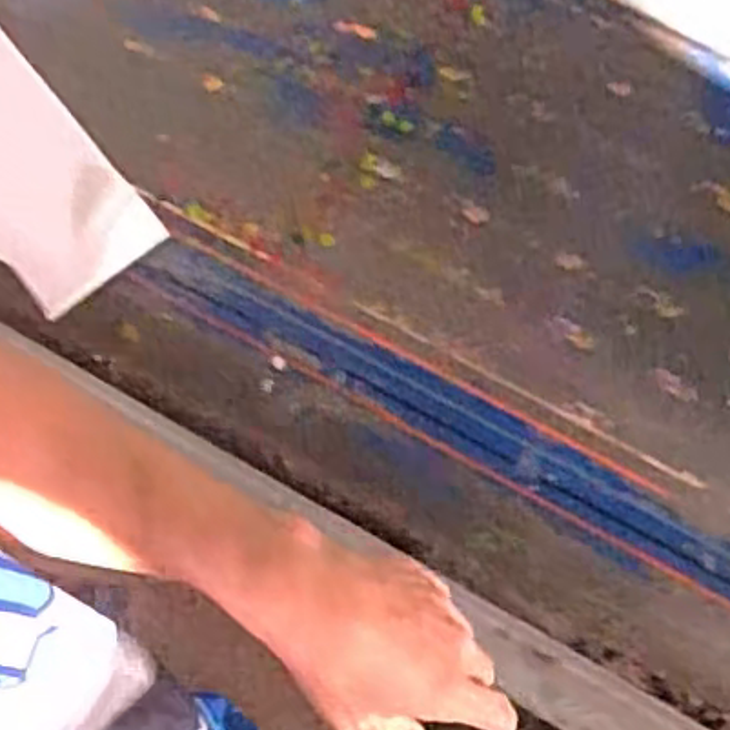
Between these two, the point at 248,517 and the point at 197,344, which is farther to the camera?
the point at 197,344

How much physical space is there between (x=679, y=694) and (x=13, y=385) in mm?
454

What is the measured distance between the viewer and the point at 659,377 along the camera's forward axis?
2.428 feet

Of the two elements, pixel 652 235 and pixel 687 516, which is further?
pixel 652 235

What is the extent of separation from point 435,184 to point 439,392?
0.560 feet

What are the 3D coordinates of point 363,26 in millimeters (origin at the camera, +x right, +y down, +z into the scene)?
(-2, -257, 872)

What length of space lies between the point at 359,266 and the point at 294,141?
115 mm

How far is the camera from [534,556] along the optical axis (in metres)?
0.70

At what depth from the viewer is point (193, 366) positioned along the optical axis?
0.76 m

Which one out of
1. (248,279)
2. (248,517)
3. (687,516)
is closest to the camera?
(248,517)

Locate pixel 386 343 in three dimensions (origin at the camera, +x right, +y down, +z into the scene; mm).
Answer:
(15, -14, 768)

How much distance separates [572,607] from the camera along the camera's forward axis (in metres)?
0.68

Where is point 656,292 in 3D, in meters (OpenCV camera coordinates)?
(0.207, -0.049, 0.774)

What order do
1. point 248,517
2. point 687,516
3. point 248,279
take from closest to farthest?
point 248,517
point 687,516
point 248,279

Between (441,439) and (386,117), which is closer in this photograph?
(441,439)

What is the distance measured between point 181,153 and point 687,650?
512mm

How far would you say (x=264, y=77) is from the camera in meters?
0.86

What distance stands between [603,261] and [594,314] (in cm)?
4.4

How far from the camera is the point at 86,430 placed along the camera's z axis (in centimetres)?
47.5

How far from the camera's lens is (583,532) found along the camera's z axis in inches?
27.79

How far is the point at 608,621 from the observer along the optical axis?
0.67 metres

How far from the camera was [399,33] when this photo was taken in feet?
2.85

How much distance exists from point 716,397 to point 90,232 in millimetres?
462
